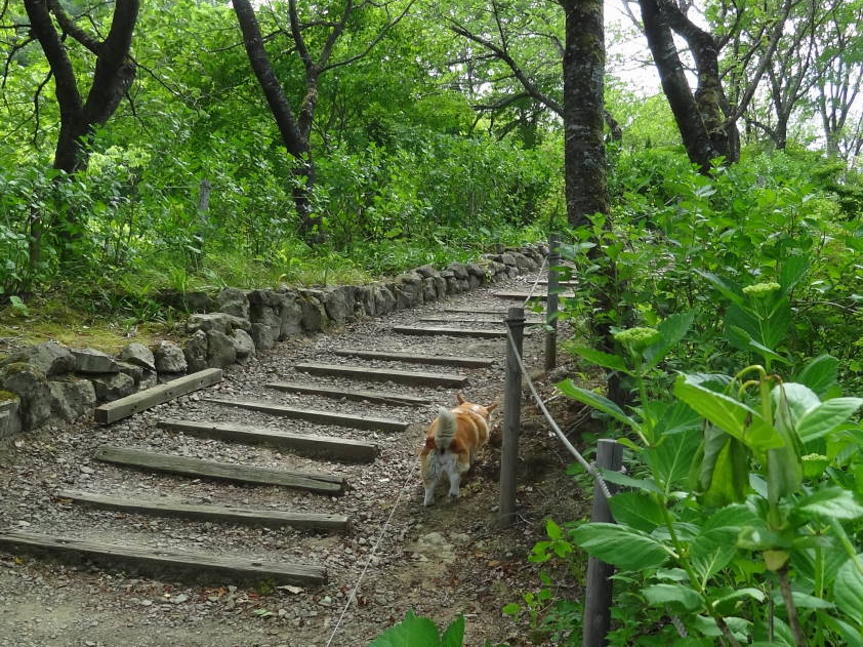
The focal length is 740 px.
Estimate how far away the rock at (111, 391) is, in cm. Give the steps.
Edges: (95, 392), (134, 382)
True span ≈ 30.3 cm
Span in pixels = √((134 − 95)² + (392 − 382)²) = 40 px
Distance = focal length × true span / span in pixels = 740 × 30.3 / 40 = 560.5 cm
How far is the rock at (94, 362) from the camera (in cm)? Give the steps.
Edges: (73, 368), (119, 366)
True span ≈ 32.8 cm
Span in pixels = √((119 − 73)² + (368 − 366)²) = 46 px
Distance = focal length × true span / span in pixels = 740 × 32.8 / 46 = 527.7 cm
